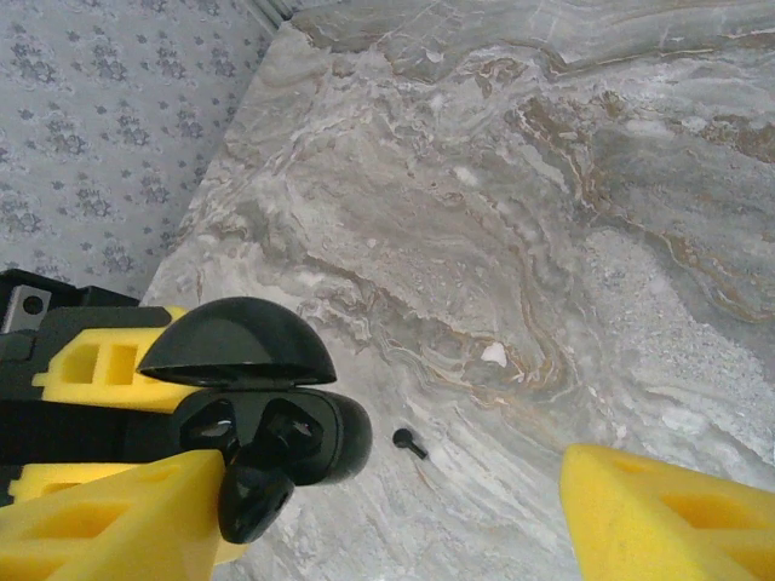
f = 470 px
Operator: Were the earbud near (254, 484) exchanged with an item placed at the very middle of the picture, in which direction, left or right, would the item be carried?
Robot: Left.
Operator: If you covered the half of the photo that doesn't show the lid, which half would stay visible, left or right?
Robot: Left.
Operator: If a scanner read this picture from top to bottom, which of the lid or the earbud near (254, 484) would get scanned last?
Robot: The earbud.
